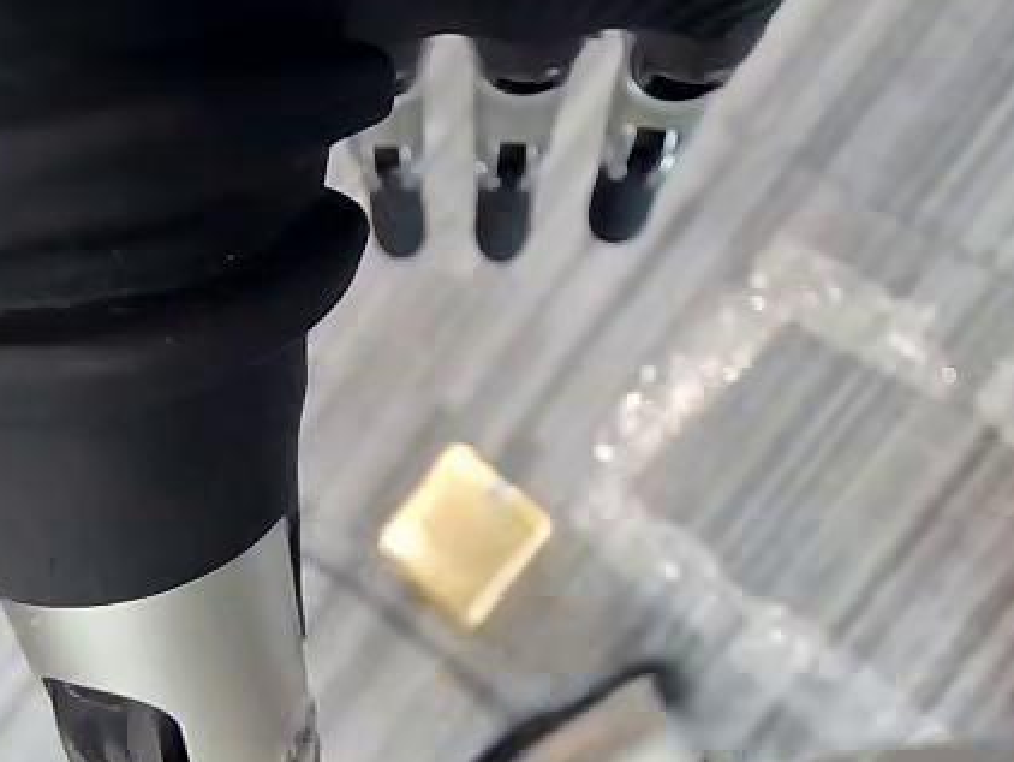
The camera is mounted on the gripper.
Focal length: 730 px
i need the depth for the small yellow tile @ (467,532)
approximately 57.1 cm
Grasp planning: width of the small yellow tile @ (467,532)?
approximately 10.4 cm
